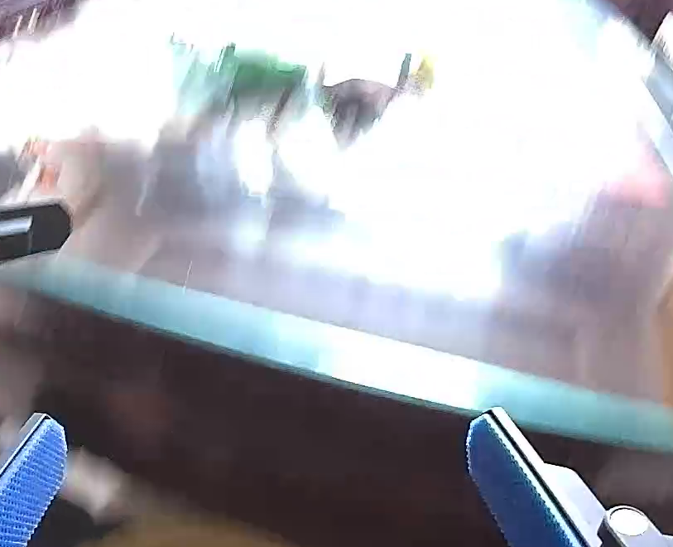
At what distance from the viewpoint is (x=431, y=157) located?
1.098 feet

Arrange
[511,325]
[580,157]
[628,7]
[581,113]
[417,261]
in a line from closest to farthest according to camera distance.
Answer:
[511,325], [417,261], [580,157], [581,113], [628,7]

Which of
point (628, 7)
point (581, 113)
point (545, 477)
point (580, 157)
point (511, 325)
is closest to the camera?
point (545, 477)

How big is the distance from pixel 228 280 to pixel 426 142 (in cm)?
18.5

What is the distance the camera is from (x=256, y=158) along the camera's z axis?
1.081 feet

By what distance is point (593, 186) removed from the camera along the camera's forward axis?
0.318 metres

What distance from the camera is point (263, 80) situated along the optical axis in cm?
40.1

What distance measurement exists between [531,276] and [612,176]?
0.147m

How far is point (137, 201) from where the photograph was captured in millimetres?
291

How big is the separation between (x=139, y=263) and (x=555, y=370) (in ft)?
0.679

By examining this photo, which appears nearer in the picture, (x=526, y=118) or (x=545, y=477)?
(x=545, y=477)

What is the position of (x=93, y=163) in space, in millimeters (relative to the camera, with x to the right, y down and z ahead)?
(-170, -79, 326)

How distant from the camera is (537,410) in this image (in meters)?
0.189

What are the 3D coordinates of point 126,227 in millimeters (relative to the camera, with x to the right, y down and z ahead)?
(-119, -26, 271)

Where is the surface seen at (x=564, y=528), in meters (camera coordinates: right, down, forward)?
(0.042, 0.044, 0.075)

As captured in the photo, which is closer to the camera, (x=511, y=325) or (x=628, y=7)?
(x=511, y=325)

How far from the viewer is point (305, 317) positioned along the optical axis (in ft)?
0.738

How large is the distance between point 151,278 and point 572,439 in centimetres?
20.7

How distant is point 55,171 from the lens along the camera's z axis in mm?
318

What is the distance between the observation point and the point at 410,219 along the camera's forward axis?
28.2 centimetres

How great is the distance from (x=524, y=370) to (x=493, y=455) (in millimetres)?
112

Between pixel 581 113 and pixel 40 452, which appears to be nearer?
pixel 40 452

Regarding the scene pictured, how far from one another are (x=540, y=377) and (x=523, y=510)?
126 mm
